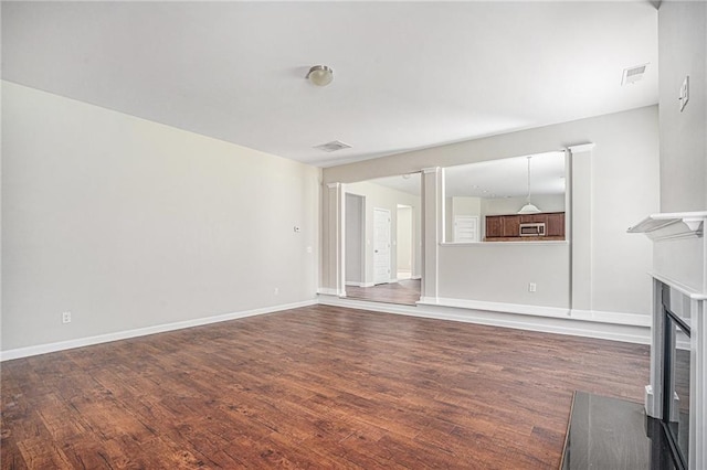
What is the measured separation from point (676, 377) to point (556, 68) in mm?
2585

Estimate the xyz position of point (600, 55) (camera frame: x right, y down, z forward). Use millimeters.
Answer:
(2050, -1490, 2904)

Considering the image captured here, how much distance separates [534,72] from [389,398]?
3083 millimetres

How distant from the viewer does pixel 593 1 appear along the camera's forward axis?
2266mm

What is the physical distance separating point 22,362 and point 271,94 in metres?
3.56

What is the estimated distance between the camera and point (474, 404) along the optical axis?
2441mm

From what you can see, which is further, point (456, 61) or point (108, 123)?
point (108, 123)

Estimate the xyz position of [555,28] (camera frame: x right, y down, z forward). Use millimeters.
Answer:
(1468, -1508, 2547)

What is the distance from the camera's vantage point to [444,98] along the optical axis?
148 inches

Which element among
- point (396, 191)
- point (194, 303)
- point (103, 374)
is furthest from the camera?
point (396, 191)

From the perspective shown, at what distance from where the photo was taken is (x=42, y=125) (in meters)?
3.64

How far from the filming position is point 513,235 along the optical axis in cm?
851

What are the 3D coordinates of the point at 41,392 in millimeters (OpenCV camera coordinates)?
(-2385, 1203, 2674)

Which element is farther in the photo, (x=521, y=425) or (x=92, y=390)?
(x=92, y=390)

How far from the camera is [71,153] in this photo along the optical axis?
385 centimetres

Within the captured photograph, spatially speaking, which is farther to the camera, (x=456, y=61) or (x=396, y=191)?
(x=396, y=191)

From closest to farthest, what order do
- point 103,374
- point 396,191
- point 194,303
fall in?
point 103,374 < point 194,303 < point 396,191

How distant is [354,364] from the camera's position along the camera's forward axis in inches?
129

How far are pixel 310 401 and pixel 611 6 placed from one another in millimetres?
3370

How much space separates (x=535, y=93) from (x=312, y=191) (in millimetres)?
4325

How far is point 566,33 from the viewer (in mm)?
2609

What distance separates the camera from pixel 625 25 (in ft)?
8.22

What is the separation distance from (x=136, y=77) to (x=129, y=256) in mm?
2127
